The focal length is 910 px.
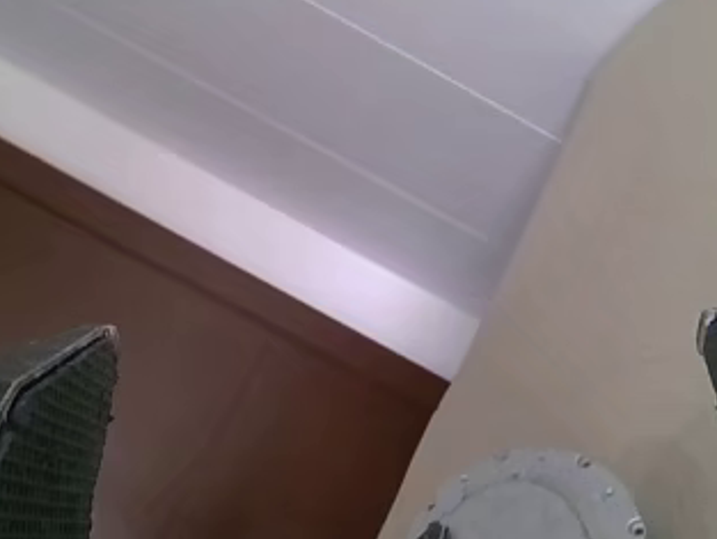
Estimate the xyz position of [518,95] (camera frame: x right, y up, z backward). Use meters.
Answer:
(0.174, 0.189, -0.987)

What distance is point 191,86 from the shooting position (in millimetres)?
1177

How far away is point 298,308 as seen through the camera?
122.6cm

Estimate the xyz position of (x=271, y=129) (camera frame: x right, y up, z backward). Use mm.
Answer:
(-116, 186, -1198)

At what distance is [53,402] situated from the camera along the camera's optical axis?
0.266ft

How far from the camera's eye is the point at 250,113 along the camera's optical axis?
1185 millimetres

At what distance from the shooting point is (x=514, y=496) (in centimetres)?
35.5

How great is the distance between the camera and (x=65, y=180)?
1.18 m

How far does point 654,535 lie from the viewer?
344mm

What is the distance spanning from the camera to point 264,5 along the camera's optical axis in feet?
3.29

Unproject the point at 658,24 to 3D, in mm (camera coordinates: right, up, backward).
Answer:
(257, 210, -779)

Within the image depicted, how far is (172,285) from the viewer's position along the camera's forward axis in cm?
118.0
